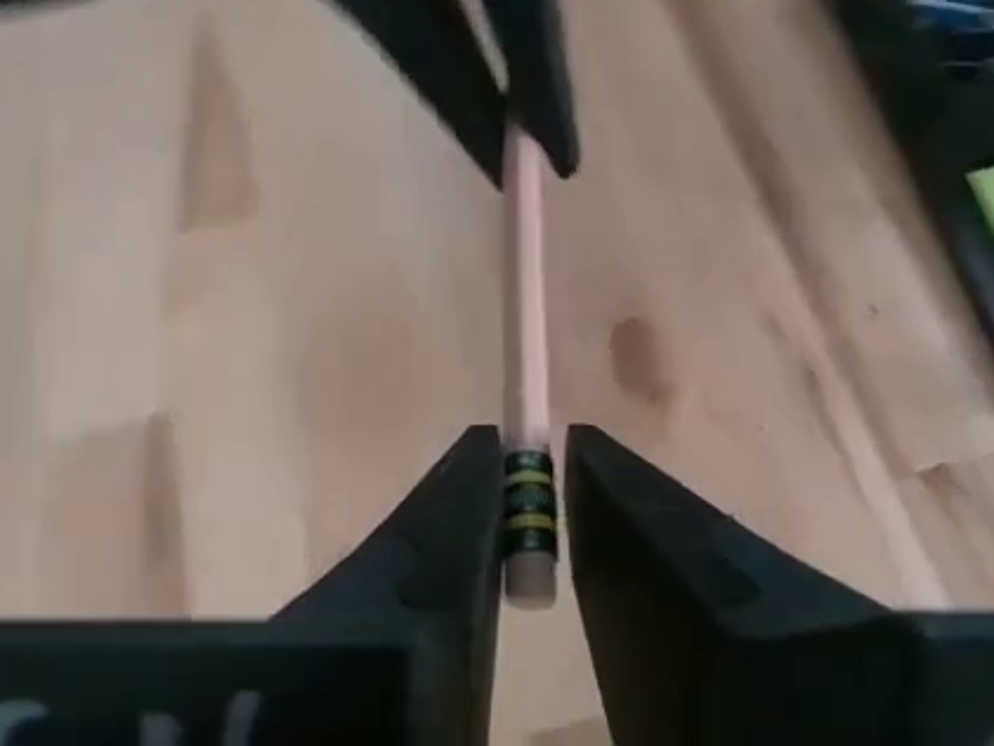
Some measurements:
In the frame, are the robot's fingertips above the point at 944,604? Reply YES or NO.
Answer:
YES.
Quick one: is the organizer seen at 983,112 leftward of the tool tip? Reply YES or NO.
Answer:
NO
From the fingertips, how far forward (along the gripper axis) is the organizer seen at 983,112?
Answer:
Close to 18.8 centimeters.
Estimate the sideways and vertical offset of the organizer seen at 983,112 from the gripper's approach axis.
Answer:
The gripper should go 17.4 centimeters to the right and 3.1 centimeters up.
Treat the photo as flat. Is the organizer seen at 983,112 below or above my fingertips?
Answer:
The organizer seen at 983,112 appears above the fingertips in the photo.
